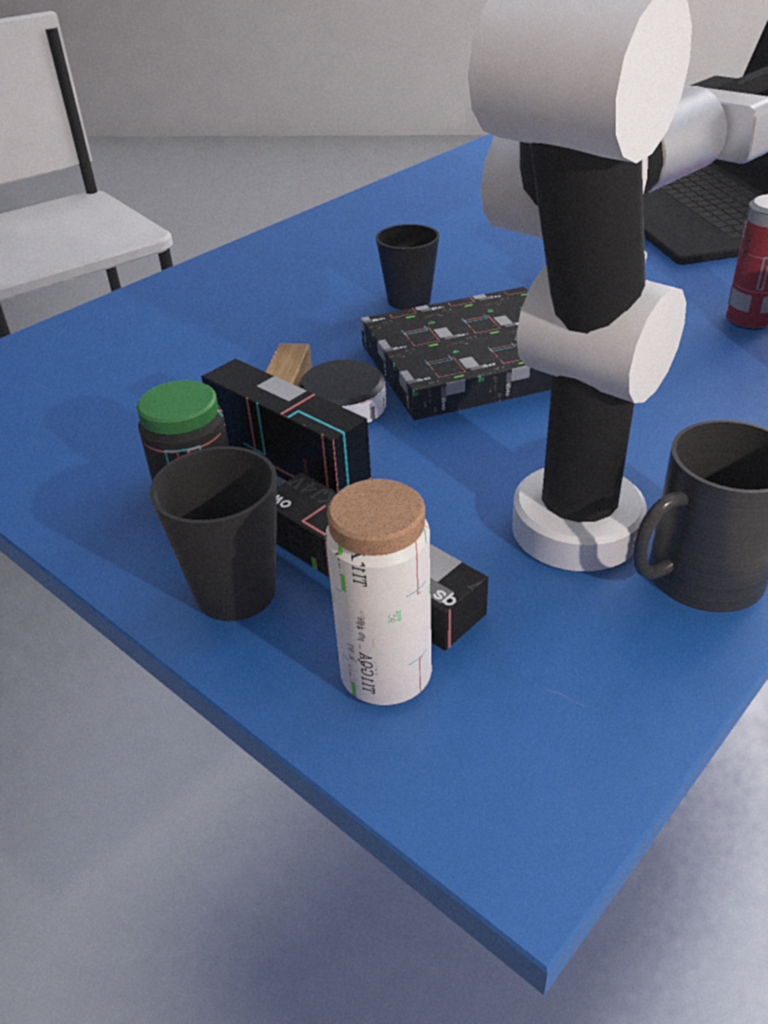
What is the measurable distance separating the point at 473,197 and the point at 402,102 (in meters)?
2.867

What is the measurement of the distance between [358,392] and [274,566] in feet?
0.808

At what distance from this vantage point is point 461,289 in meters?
1.092

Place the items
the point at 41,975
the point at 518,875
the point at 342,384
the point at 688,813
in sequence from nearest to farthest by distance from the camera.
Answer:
the point at 518,875 → the point at 342,384 → the point at 41,975 → the point at 688,813

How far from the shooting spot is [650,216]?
1.217m

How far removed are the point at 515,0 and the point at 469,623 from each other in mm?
392

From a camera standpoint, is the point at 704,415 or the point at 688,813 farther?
the point at 688,813

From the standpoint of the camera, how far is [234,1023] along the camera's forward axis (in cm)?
110.7

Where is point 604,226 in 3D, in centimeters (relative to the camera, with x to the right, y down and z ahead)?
(12.7, -16.4, 50.8)

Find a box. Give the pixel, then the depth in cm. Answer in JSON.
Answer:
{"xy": [291, 426], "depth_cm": 73.0}

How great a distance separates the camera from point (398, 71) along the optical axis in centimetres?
380.4

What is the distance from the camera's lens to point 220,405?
79.1 centimetres

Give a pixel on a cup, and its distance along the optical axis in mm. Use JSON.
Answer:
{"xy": [225, 546], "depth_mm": 606}

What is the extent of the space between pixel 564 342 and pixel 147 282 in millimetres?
726

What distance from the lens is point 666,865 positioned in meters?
1.244

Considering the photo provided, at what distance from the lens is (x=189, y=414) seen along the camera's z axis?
2.325ft

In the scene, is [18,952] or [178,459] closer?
[178,459]

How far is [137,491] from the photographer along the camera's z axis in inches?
31.37

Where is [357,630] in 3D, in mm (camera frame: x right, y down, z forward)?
(-16, 74, 550)
